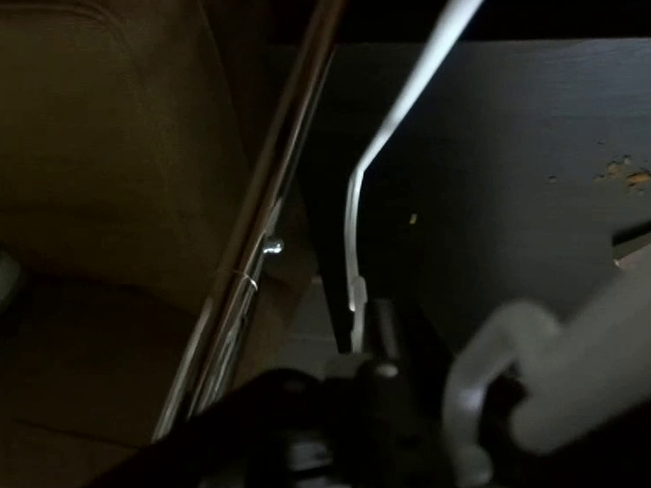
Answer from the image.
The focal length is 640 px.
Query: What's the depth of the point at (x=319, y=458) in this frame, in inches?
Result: 4.8
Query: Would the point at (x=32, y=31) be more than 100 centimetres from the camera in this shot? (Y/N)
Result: N.
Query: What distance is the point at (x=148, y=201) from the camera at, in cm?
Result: 81.4
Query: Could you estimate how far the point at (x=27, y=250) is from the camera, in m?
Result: 0.992
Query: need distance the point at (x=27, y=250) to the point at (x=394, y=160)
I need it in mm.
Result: 654
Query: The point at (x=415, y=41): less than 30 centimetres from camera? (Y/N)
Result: N.
